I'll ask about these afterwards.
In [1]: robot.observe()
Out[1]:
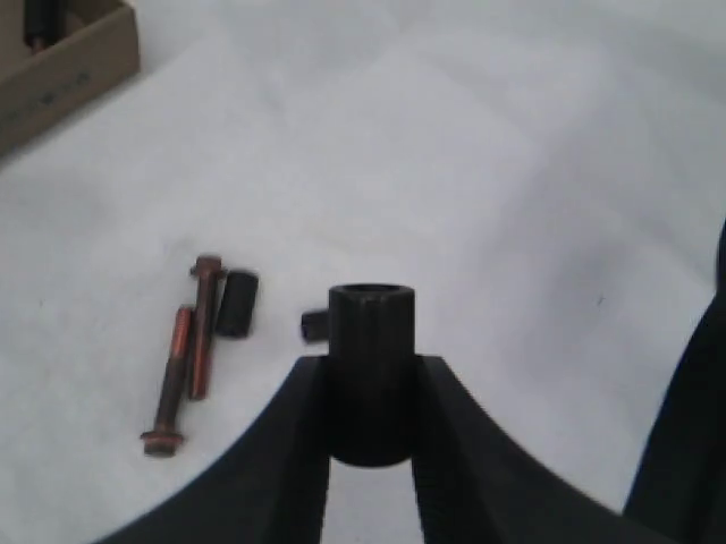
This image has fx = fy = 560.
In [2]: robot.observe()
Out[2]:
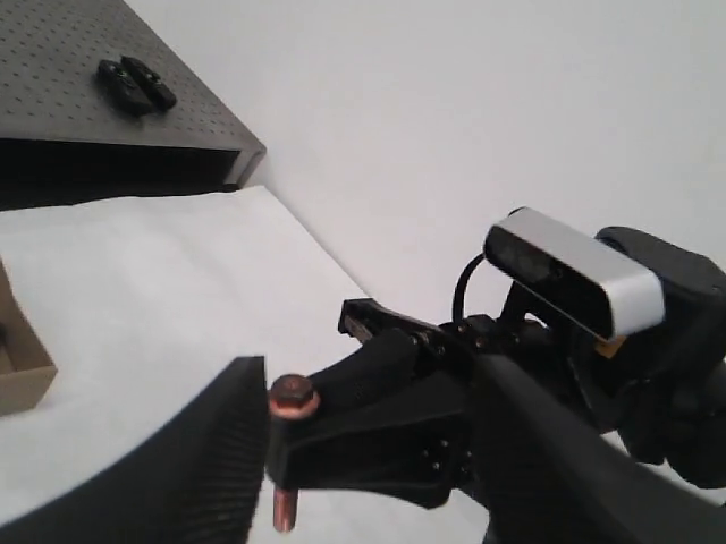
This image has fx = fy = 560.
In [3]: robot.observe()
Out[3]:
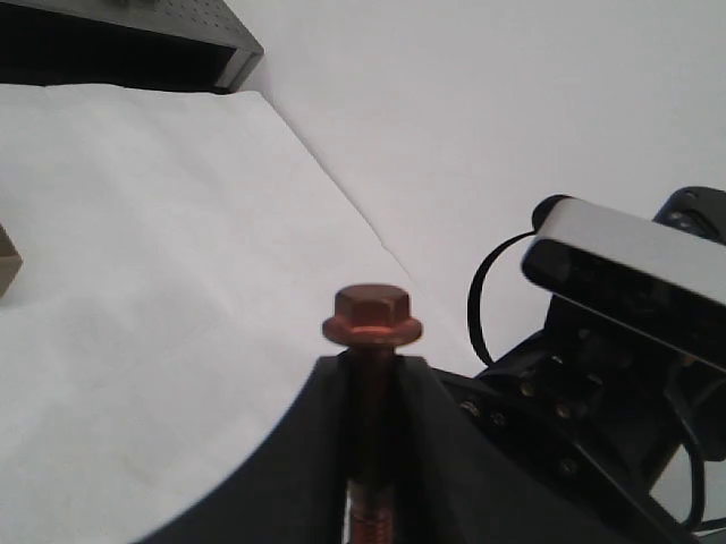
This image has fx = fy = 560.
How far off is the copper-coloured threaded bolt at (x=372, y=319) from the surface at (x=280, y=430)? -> Around 0.030 m.
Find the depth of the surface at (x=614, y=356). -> Around 0.190 m.
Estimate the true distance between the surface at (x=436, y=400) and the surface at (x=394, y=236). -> Around 0.740 m.
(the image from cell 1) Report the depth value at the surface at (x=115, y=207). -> Around 0.324 m.
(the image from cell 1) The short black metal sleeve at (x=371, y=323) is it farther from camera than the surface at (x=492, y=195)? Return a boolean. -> False
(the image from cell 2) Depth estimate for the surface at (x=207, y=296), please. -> Around 0.657 m.
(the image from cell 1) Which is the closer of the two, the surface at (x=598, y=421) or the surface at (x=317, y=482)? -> The surface at (x=317, y=482).
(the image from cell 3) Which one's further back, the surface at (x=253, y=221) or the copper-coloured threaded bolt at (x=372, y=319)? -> The surface at (x=253, y=221).
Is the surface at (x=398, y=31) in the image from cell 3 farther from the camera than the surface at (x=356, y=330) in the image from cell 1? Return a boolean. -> True
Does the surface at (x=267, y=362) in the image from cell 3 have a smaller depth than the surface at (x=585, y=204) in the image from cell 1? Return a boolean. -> False
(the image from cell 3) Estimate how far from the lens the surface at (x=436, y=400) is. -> Around 0.094 m.
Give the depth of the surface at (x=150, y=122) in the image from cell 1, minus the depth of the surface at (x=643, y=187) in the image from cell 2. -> -0.337 m.
